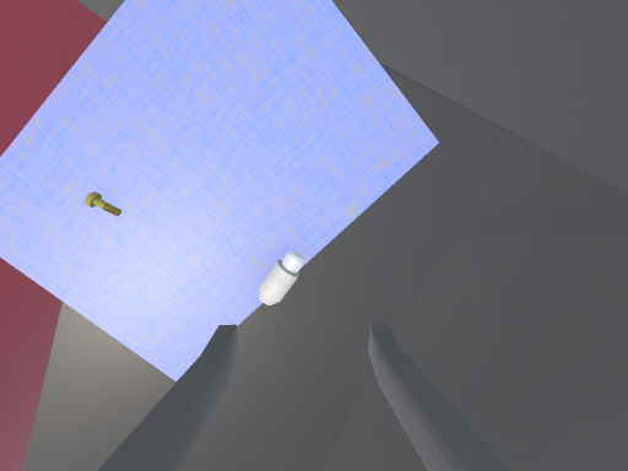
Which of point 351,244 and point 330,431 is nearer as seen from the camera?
point 351,244

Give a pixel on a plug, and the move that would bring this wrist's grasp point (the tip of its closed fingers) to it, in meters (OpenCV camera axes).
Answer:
[281,279], offset (-0.020, -0.021, 0.071)

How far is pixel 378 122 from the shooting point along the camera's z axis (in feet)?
0.711

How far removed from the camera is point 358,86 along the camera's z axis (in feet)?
0.686

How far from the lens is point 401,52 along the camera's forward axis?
0.904 meters

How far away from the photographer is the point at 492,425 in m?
0.309

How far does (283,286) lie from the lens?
227mm

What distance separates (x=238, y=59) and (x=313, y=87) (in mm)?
55

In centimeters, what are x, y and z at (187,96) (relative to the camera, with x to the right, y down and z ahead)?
(-9.1, -9.9, 20.4)

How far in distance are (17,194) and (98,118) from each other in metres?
0.088

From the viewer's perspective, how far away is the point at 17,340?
2.429ft

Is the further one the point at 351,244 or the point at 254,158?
the point at 351,244

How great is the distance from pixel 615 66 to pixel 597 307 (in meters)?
1.178

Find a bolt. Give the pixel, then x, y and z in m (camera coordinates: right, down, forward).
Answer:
(99, 202), at (-0.159, -0.024, 0.213)

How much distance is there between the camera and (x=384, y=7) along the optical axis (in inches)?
34.17

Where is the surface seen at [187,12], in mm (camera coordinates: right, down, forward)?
(-85, -148, 191)

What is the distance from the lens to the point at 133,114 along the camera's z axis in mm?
205

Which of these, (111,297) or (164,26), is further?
(111,297)

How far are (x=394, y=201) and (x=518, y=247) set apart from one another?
0.122 metres
